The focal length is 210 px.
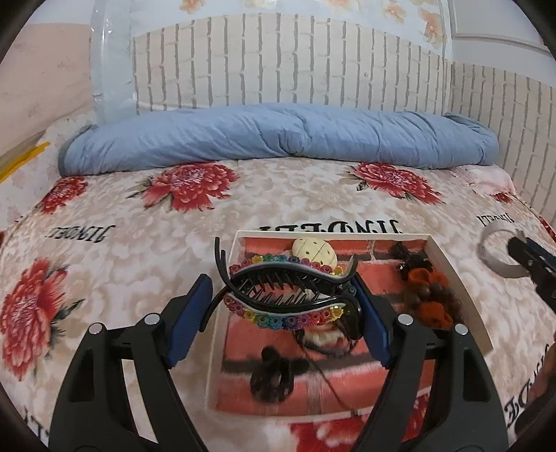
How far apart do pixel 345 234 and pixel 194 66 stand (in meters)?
1.01

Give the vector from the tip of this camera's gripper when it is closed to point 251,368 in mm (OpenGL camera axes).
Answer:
(-26, -110, -45)

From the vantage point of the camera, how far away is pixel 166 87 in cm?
80.0

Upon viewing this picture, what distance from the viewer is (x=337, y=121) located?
64.9cm

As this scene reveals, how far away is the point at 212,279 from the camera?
0.887 ft

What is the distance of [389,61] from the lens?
783mm

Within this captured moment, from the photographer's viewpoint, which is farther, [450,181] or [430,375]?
[450,181]

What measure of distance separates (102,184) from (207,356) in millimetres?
670

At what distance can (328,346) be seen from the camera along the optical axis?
0.18 m

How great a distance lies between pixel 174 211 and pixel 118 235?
12.8 centimetres

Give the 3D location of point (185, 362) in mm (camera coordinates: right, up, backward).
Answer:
(-96, -146, -171)

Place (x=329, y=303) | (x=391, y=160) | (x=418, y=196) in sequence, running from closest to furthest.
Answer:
(x=329, y=303) → (x=418, y=196) → (x=391, y=160)

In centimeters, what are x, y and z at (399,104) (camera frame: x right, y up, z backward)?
(68.1, 65.4, -93.1)

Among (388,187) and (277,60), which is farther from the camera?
(277,60)

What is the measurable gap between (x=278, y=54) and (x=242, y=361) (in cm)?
109.2

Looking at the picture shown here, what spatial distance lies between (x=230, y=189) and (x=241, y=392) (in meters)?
0.42

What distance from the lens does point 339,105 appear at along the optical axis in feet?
3.09

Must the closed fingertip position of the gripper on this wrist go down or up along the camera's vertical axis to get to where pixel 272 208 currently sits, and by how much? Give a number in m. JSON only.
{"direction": "up", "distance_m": 0.060}

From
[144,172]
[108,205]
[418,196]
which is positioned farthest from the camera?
[144,172]

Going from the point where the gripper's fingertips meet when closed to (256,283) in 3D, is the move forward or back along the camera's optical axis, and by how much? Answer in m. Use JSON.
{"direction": "back", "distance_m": 0.024}

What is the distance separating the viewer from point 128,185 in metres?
0.51

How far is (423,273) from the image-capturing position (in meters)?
0.23

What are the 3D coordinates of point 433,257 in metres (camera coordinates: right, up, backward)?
(0.266, -0.061, -0.295)

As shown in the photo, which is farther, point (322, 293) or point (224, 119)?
point (224, 119)

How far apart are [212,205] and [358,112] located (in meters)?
0.66

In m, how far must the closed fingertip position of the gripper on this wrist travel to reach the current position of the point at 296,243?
0.15

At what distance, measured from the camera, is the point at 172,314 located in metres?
0.08
